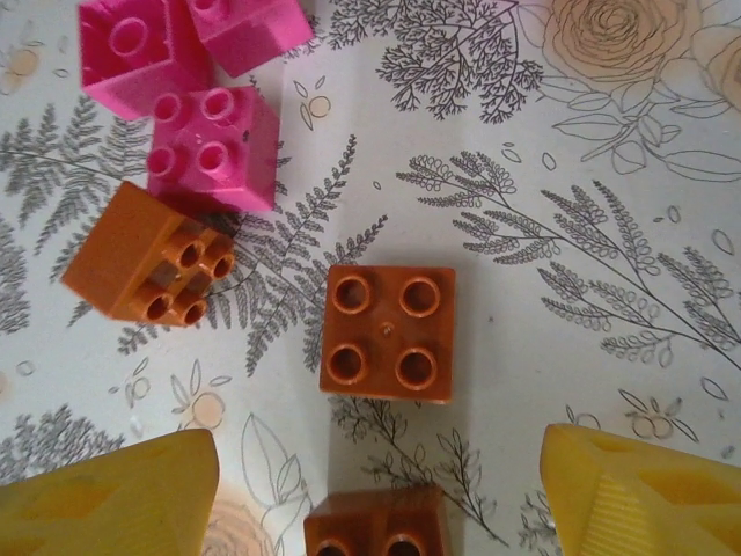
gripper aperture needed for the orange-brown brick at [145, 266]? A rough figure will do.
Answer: Approximately 33 mm.
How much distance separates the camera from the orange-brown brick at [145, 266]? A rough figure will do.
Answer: Approximately 112 mm.
